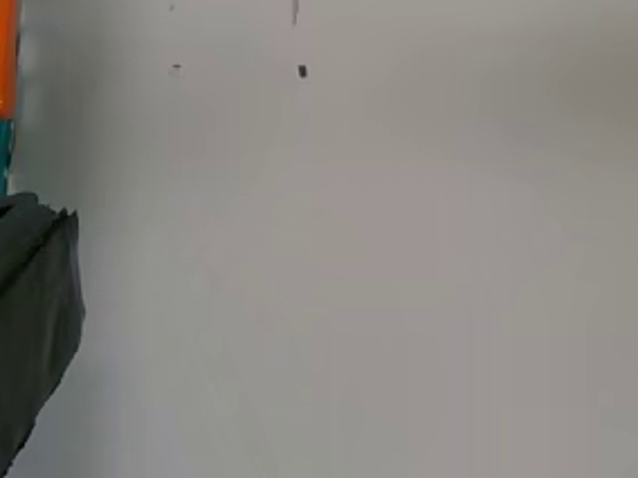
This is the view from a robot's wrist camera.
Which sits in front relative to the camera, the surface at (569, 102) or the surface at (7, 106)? surface at (7, 106)
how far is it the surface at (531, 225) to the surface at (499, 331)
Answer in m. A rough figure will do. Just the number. 0.05
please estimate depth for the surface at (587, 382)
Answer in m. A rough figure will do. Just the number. 0.37
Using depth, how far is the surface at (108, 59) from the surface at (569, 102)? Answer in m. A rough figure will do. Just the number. 0.22
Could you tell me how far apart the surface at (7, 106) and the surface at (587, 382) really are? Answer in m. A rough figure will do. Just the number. 0.26
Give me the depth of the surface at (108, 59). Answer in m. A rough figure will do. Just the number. 0.42
